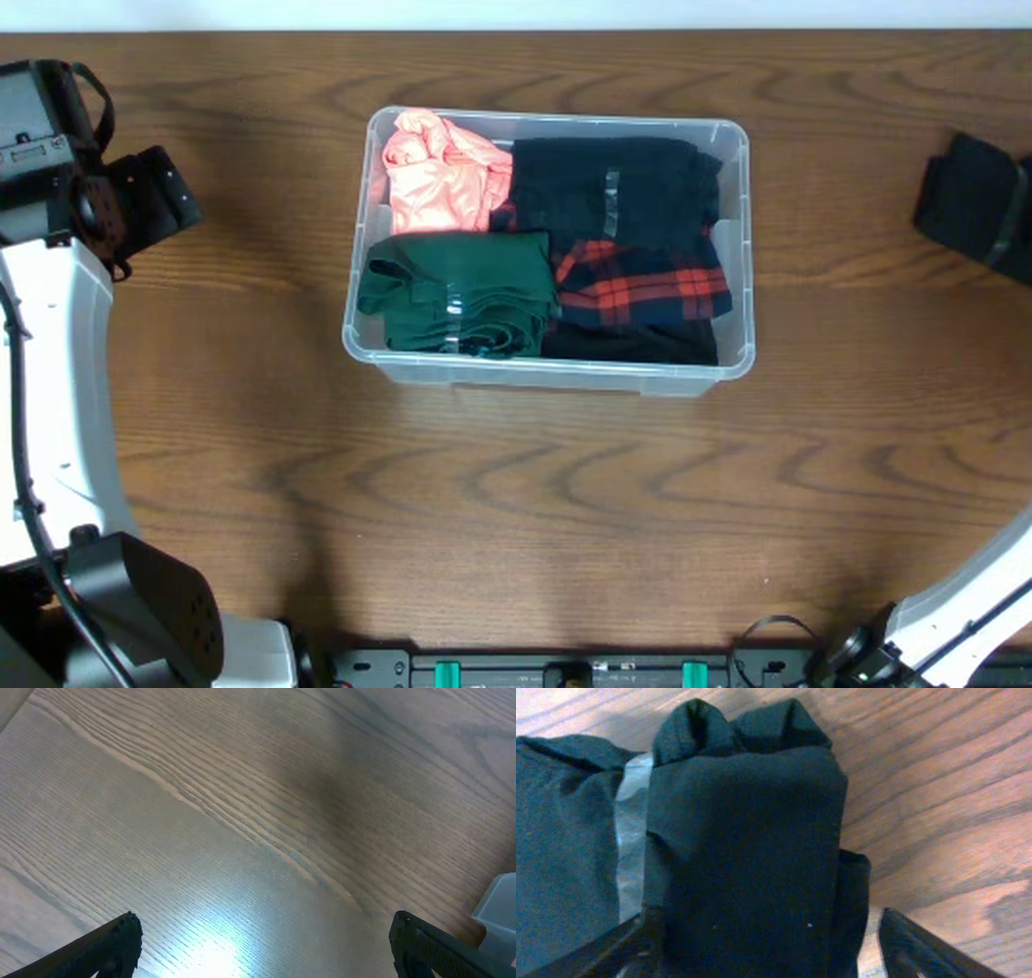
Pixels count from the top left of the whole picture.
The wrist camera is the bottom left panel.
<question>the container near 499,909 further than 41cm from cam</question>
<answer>No.</answer>
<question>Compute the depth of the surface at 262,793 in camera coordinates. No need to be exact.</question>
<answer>32cm.</answer>
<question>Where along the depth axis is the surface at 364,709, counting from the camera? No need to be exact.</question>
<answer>33cm.</answer>
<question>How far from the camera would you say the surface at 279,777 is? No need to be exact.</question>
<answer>32cm.</answer>
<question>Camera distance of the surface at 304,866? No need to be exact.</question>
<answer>31cm.</answer>
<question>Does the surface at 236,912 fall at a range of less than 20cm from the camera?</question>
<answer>No.</answer>
